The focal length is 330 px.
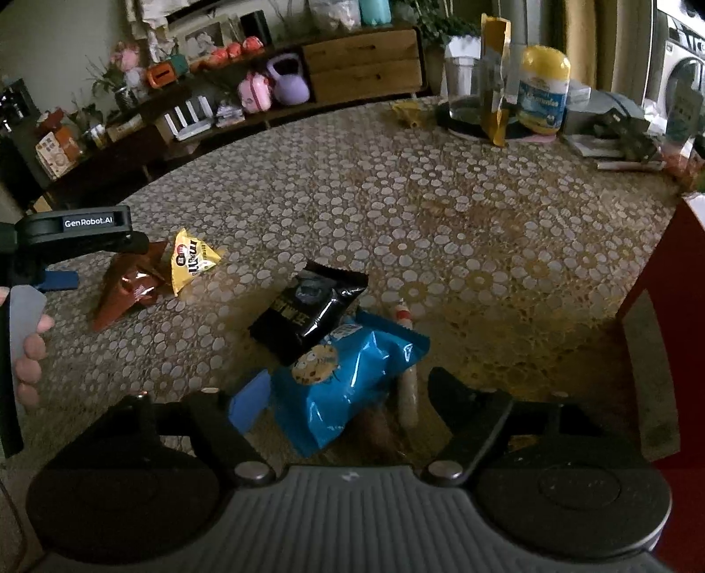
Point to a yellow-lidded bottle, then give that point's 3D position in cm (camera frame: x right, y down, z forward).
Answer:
(542, 88), at (21.7, -23.1, 26.9)

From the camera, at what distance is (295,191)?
0.327 m

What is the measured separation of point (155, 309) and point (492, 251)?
293mm

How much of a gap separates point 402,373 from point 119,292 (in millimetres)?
231

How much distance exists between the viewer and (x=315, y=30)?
4.007 feet

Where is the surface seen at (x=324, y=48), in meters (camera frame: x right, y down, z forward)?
(-0.106, -1.043, 1.112)

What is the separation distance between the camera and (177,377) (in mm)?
218

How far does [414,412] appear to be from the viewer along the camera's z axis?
0.167m

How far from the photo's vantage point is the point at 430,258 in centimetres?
23.9

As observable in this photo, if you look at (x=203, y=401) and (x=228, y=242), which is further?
(x=228, y=242)

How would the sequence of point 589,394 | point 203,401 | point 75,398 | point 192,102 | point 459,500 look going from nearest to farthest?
point 459,500 → point 203,401 → point 589,394 → point 75,398 → point 192,102

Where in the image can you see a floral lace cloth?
[440, 229]

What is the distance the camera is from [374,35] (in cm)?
106.6

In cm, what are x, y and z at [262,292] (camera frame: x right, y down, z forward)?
(-6.7, -0.2, 25.2)

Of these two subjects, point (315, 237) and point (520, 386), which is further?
point (315, 237)

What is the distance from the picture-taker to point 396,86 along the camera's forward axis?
1260mm

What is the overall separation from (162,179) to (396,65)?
1.207 metres

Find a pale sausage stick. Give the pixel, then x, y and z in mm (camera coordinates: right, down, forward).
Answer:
(407,399), at (31, 56, 170)

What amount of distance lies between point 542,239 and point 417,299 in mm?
118

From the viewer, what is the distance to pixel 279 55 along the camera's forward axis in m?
1.178

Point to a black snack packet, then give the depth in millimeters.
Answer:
[310, 310], 198 millimeters

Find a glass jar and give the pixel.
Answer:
(461, 83)

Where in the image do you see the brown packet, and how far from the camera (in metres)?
(130, 289), 0.234 metres
